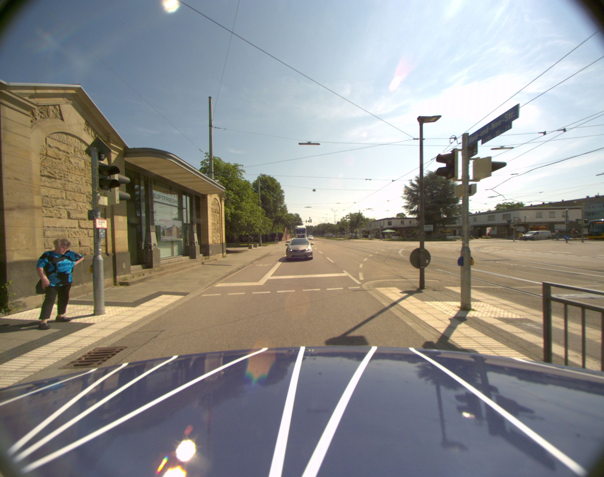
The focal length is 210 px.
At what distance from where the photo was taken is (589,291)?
6.07m

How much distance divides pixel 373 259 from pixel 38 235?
1418 cm

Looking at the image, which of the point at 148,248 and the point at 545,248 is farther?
the point at 545,248

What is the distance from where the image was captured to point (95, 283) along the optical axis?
19.3 feet

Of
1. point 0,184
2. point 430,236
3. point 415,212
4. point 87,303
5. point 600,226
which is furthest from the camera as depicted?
point 415,212

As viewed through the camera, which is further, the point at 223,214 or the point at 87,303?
the point at 223,214

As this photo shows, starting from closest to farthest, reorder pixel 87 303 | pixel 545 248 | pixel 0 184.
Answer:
pixel 0 184, pixel 87 303, pixel 545 248

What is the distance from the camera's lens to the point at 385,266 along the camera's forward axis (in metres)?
11.0

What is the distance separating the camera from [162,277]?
8.25 m

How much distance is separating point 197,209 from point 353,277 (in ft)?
32.0

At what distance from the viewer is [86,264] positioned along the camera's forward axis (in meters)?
5.71

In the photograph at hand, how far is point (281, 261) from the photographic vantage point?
14594 millimetres

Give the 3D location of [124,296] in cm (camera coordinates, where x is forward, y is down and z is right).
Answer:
(598, 157, -505)

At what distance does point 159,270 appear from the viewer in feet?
28.0

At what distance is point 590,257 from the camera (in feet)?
44.4

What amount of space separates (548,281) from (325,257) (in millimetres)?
10755

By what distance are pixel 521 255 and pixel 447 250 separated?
16.2 ft

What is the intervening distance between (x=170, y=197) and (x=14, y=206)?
615cm

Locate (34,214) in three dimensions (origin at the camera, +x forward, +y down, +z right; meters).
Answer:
(4.65, -0.58, -5.90)

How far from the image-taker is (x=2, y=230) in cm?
416

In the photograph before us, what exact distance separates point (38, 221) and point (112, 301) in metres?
2.36

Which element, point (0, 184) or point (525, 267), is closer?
point (0, 184)

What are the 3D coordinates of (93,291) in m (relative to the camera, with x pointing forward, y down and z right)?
(5.85, 1.38, -5.79)
